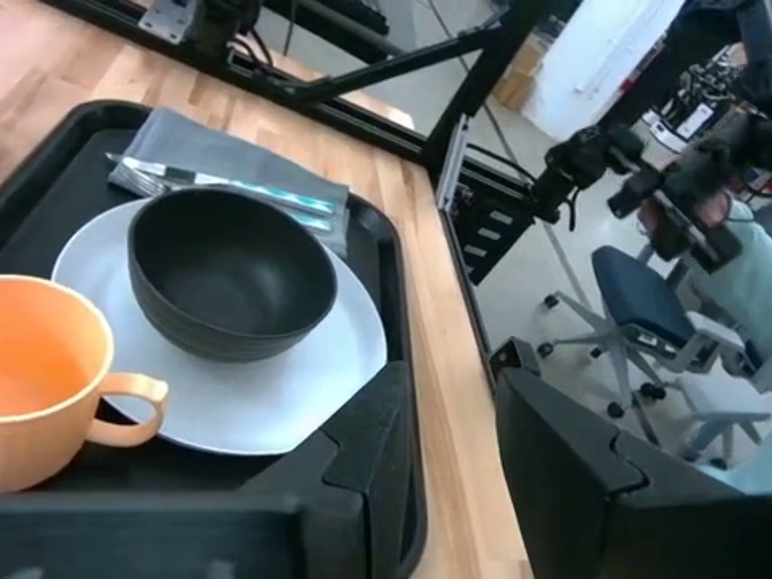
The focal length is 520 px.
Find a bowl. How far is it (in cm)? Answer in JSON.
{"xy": [232, 267], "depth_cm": 44.4}
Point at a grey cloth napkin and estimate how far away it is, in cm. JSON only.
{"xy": [179, 143], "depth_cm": 54.1}
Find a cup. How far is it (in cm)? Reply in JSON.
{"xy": [0, 340], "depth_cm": 28.9}
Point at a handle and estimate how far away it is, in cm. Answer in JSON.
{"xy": [114, 435], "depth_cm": 30.6}
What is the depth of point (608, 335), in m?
2.27
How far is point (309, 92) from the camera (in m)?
0.78
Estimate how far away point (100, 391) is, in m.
0.28
